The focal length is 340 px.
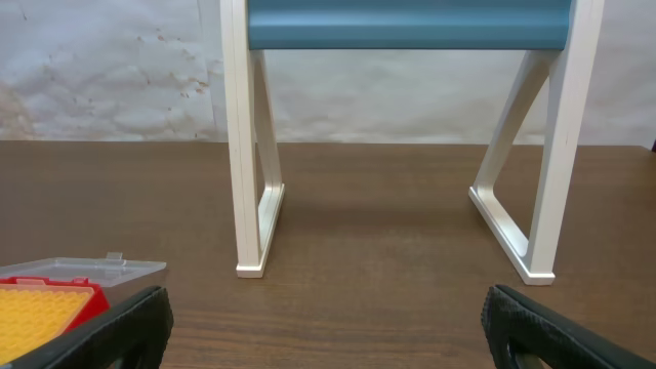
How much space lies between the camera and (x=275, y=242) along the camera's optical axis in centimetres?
38.5

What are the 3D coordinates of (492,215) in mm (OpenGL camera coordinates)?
(200, -36, -402)

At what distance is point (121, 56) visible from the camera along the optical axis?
1.873 feet

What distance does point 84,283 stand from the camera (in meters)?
0.250

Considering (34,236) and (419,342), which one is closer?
(419,342)

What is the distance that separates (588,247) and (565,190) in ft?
0.418

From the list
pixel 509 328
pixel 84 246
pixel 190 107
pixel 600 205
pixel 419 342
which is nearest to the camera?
pixel 509 328

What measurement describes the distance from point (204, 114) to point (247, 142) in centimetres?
35.9

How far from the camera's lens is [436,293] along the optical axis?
0.318 metres

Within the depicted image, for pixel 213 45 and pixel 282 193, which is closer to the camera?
pixel 282 193

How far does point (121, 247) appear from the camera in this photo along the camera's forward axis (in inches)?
14.81

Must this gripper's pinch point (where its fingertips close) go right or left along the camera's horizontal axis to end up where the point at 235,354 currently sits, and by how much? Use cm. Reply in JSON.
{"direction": "left", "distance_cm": 7.3}

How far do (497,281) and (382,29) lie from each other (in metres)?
0.262

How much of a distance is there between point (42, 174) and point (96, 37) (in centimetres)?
24.2

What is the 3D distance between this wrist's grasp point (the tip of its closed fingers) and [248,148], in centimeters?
22.2

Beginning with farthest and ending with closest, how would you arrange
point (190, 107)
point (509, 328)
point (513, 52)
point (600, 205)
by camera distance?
point (190, 107) → point (513, 52) → point (600, 205) → point (509, 328)

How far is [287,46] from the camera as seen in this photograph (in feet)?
0.926

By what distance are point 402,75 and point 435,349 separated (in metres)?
0.440

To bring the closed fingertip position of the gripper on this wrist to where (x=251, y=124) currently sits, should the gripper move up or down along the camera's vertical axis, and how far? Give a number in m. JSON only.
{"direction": "up", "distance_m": 0.085}

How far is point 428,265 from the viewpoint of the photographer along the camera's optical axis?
0.351 metres

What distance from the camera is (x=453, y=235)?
1.292 ft

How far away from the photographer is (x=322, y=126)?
0.616 metres

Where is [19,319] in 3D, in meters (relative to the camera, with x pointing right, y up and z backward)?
(-0.207, -0.090, -0.226)

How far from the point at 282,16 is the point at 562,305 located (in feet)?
1.164

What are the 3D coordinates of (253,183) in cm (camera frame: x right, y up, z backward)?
(-6.7, 0.2, -31.0)

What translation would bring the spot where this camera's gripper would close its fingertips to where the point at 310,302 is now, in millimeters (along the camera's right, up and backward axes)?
(-15, -78, -211)

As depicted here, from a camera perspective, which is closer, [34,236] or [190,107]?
[34,236]
